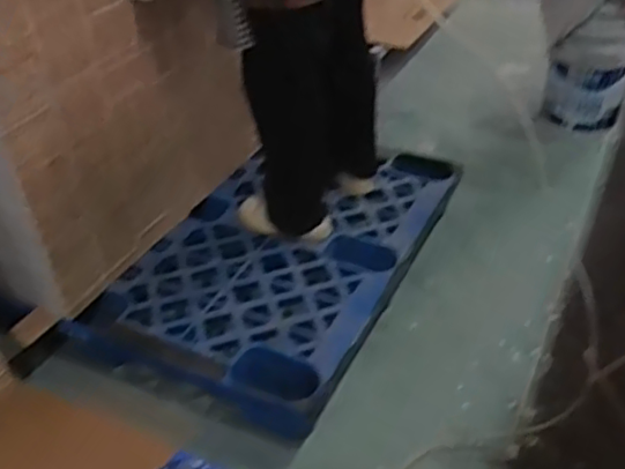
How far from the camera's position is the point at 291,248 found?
172.5cm

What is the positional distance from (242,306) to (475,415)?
0.56m

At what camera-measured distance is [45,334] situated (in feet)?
5.08

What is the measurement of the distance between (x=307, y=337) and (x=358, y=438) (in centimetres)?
29.2

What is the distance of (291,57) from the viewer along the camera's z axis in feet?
4.82

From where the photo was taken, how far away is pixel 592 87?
214.1cm

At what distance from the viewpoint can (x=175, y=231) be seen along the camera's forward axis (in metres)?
1.73

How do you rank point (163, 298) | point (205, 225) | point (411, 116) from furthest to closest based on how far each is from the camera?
point (411, 116) > point (205, 225) > point (163, 298)

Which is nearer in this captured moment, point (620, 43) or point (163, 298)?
point (163, 298)

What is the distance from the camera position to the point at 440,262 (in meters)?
1.78

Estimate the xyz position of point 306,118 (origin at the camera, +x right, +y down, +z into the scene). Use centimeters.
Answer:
(-1.2, -25.9, 157.5)

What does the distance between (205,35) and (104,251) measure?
20.34 inches

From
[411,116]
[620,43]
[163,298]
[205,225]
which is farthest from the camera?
[411,116]

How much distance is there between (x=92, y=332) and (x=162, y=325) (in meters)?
0.15

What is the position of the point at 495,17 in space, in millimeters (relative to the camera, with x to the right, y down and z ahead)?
(652, -774, 2477)

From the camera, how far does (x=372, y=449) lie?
5.322 ft

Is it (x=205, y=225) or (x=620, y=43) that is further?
(x=620, y=43)

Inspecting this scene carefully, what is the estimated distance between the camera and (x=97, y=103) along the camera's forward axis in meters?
1.43

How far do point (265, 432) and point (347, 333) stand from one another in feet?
0.87

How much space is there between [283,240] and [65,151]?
57.1cm

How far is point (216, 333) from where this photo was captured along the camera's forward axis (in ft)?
5.06

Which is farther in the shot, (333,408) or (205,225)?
(205,225)

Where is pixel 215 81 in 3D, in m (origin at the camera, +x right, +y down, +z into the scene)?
(-0.222, -0.352, 1.638)
